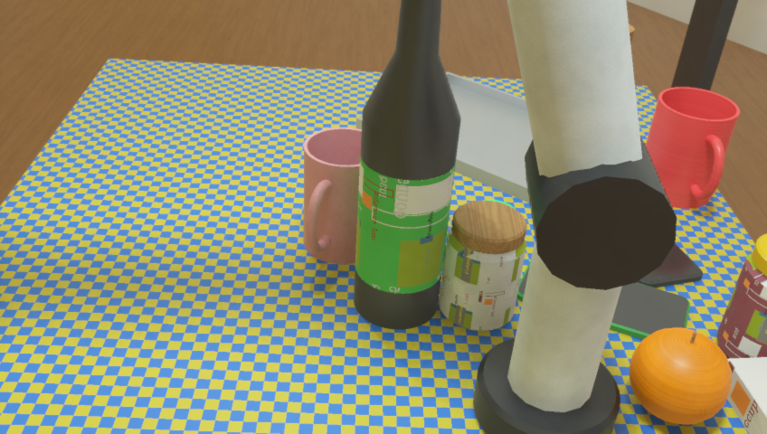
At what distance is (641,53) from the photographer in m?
3.132

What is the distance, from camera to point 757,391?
596 mm

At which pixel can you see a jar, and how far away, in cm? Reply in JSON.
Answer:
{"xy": [483, 265], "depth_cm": 63.2}

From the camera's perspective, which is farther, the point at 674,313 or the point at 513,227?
the point at 674,313

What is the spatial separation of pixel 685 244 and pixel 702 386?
0.275 m

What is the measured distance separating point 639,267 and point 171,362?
370 millimetres

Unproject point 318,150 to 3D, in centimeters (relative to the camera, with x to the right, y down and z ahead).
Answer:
(-6.2, -6.3, 74.7)

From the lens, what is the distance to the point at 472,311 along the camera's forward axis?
660 millimetres

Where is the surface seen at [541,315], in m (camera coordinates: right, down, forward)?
(0.105, 0.065, 0.522)

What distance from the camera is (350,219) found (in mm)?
719

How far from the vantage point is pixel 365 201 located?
62.1 centimetres

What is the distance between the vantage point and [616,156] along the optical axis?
44.7cm

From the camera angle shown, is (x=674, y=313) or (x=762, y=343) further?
(x=674, y=313)

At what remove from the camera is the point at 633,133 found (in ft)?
1.476

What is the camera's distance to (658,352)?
0.581 meters

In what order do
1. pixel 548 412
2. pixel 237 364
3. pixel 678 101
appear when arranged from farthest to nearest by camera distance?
pixel 678 101 → pixel 237 364 → pixel 548 412

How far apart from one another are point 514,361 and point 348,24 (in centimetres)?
280.3

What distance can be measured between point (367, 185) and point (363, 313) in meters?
0.129
